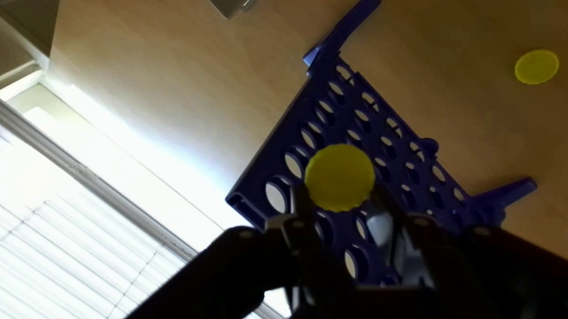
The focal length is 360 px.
[request] distance the yellow chip at pixel (339,178) and the point at (58,57)
[1] 1389 mm
[2] 609 mm
[3] 403 mm
[4] 920 mm
[reply] [2] 609 mm
[request] i need the depth for the yellow chip at pixel (339,178)
[1] 85 mm
[2] 159 mm
[reply] [2] 159 mm
[request] Is the gap between the camera and the point at (402,83) smaller than 900 mm?
[1] Yes
[2] No
[reply] [1] Yes
[request] Are the camera and the point at (58,57) separated by more than 300 mm?
[1] No
[2] Yes
[reply] [2] Yes
[request] depth of the point at (54,125)
[1] 1330 mm
[2] 658 mm
[reply] [2] 658 mm
[request] How do the point at (78,52) and the point at (444,83) compare, which is closer to the camera?
[1] the point at (444,83)
[2] the point at (78,52)
[reply] [1] the point at (444,83)
[request] Is the point at (349,56) located more distant from the camera compared to the point at (360,292)?
[1] No
[2] Yes
[reply] [2] Yes
